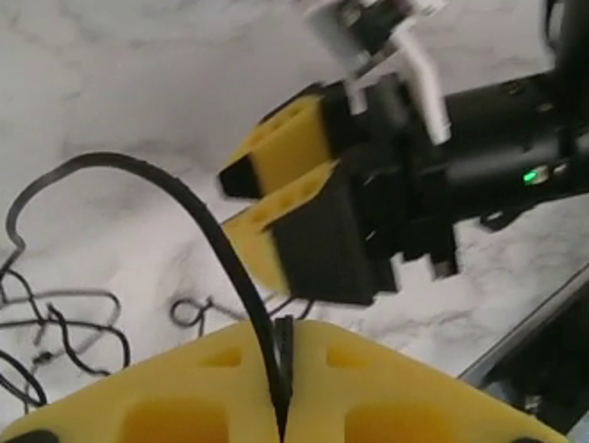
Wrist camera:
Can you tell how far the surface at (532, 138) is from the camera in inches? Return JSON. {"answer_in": 11.1}
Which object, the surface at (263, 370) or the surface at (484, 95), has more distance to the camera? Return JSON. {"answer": "surface at (484, 95)"}
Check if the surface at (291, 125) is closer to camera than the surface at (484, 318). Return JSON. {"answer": true}
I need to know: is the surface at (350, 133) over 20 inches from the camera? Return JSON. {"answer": false}
